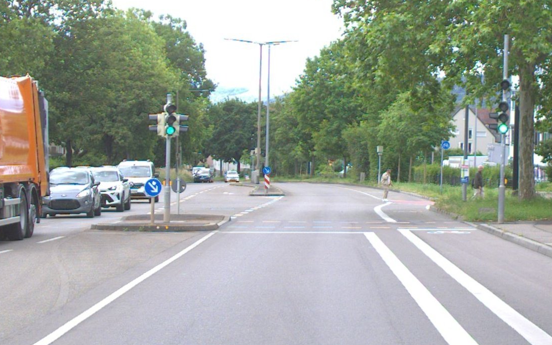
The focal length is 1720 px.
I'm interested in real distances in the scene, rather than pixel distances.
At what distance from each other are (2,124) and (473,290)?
45.3 feet

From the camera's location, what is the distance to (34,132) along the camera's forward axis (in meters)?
34.9

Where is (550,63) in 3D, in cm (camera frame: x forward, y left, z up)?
(5398, -862, 342)

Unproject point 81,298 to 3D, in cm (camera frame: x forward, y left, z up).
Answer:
(1914, 216, -139)

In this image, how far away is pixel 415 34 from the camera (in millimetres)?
47780

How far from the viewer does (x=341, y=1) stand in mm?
51737

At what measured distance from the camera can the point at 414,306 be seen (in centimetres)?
1820

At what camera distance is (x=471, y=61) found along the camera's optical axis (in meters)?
47.7

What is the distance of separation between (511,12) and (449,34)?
330 cm

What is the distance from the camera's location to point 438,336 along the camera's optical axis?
1504 centimetres

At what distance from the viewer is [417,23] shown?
4785 centimetres

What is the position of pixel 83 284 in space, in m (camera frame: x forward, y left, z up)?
(20.80, 2.33, -1.35)

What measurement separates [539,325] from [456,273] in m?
7.65

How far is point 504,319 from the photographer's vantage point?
16711 mm

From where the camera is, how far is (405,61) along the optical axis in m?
48.5
